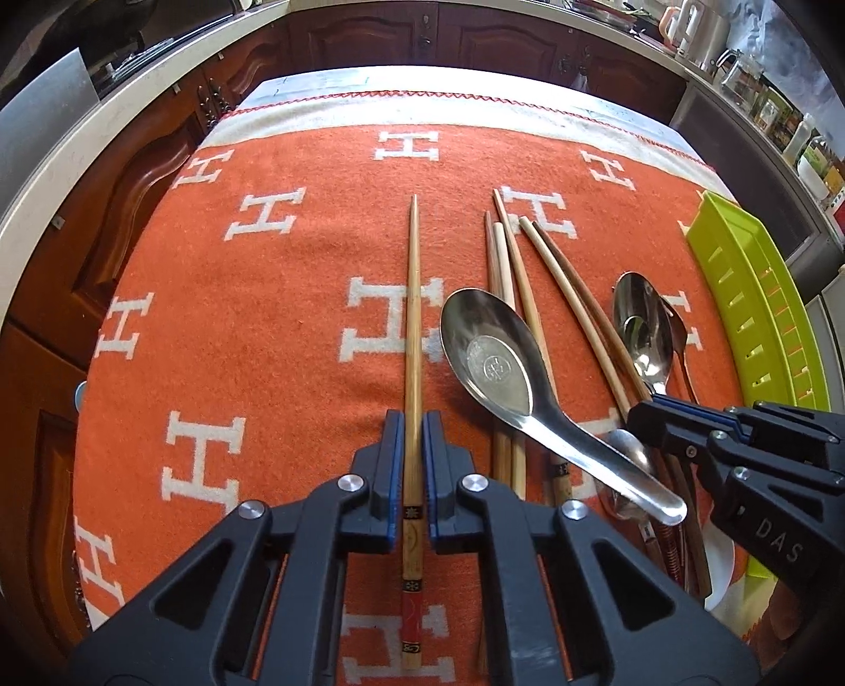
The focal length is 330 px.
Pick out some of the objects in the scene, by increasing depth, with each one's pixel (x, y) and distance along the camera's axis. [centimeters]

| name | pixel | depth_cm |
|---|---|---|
| silver spoon | [619, 507] | 10.9 |
| silver spoon | [496, 356] | 13.3 |
| silver spoon | [679, 332] | 13.6 |
| silver spoon | [640, 318] | 13.9 |

